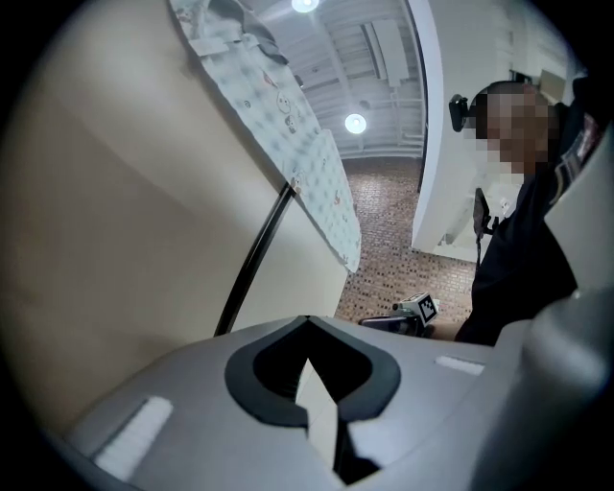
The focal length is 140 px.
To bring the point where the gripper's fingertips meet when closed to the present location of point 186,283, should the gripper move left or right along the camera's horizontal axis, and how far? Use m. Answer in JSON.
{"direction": "left", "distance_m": 0.244}

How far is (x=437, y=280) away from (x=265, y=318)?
9.299 ft

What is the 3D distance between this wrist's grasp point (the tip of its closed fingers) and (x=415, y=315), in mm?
281

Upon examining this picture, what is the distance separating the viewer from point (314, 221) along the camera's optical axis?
1.903 feet

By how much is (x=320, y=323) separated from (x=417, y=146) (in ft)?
16.626

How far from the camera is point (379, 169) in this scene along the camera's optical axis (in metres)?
3.452

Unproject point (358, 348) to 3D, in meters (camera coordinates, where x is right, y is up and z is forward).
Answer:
(0.025, -0.051, 0.061)

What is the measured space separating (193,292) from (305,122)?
65.8cm

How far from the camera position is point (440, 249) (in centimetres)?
211.1

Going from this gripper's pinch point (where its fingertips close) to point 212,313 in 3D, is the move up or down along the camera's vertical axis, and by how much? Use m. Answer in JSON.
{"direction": "down", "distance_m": 0.102}

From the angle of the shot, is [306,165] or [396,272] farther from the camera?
[396,272]

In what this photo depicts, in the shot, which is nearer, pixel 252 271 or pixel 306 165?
pixel 252 271

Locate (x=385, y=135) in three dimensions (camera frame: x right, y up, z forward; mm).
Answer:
(2184, 3096, 3210)

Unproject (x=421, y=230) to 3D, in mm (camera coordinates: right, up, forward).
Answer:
(1711, 223, 1841)

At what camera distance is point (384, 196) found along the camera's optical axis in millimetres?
3052

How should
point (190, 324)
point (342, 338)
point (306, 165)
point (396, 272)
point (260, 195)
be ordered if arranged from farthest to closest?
point (396, 272), point (306, 165), point (260, 195), point (190, 324), point (342, 338)

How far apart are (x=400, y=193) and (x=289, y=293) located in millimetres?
3550

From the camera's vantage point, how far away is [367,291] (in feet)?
7.829

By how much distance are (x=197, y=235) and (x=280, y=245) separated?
0.236 m

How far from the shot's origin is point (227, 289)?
31.2 cm

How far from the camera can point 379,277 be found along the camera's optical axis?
2.402m

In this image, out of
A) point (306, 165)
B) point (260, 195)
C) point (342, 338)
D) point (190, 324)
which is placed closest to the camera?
point (342, 338)

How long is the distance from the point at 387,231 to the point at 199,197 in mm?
3059

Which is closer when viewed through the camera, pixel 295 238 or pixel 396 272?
pixel 295 238

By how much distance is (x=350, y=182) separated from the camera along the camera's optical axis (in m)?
3.607

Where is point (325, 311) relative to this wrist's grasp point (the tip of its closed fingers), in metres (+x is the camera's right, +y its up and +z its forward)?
(0.107, -0.362, 0.753)

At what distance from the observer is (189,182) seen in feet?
0.699
